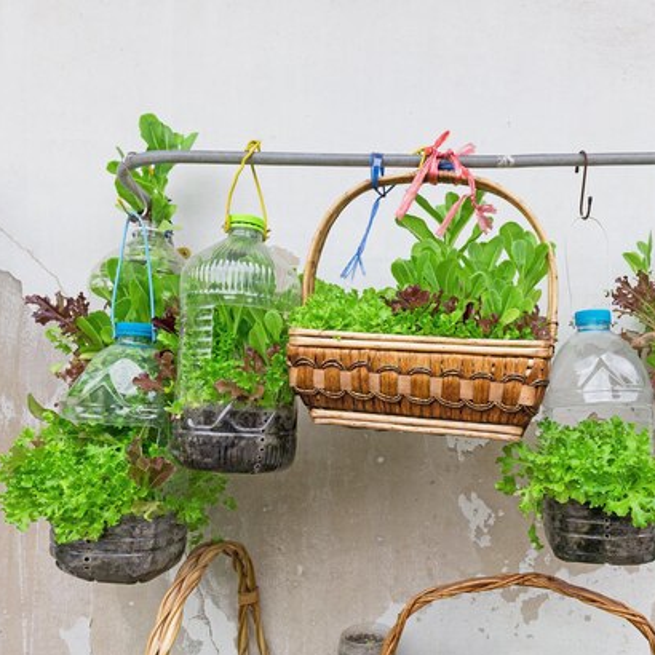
> Distance of the gray metal pipe from camera < 170 centimetres?
Yep
> The wicker basket at (422, 363) is how far from the camera, in centimeters? No need to be exact. Don't use digits.
Ninety-eight centimetres
> Is pixel (134, 262) or is the water bottle at (235, 357) the farther one from the camera?
Pixel (134, 262)
> Compute the norm of the vector from the gray metal pipe at (412, 160) to the blue ribbon at (381, 195). Report lengths in centimeters. No need to be exact. Don't use digits.
Seven centimetres
